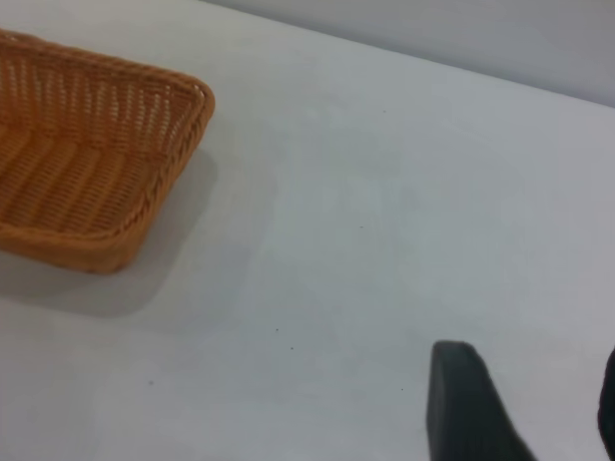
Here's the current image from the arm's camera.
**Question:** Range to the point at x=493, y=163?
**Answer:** 0.651 m

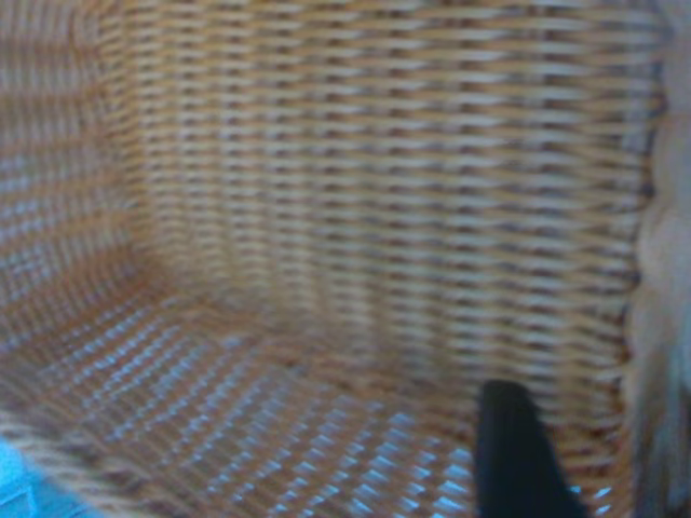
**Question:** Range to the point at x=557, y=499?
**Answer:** 0.086 m

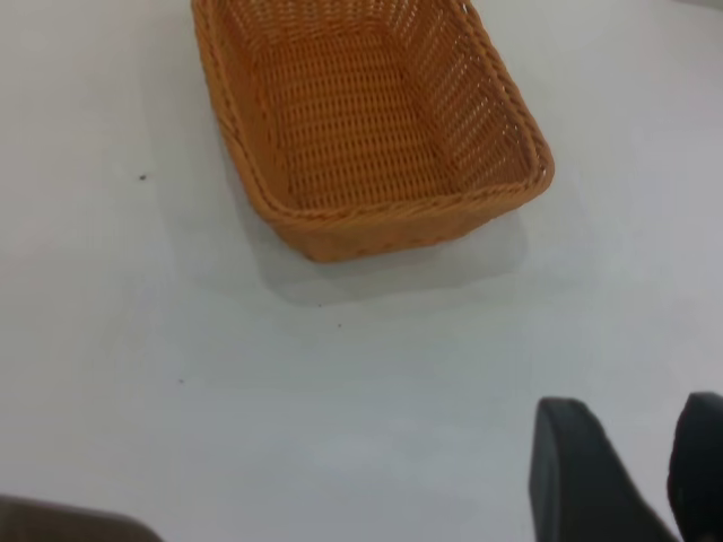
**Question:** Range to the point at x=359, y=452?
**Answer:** 0.430 m

